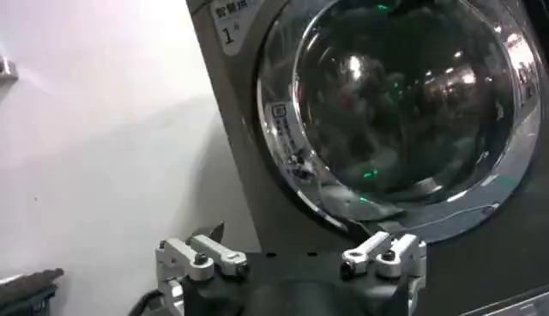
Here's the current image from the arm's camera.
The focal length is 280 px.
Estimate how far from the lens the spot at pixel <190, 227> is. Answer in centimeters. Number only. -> 138.4
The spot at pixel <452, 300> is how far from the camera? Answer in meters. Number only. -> 0.523
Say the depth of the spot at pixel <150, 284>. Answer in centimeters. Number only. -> 131.5
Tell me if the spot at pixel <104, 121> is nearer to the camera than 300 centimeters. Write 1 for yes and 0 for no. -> 1
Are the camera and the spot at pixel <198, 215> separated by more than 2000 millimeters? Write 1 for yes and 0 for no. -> 0
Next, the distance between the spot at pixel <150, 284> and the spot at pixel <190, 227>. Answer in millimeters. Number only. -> 308
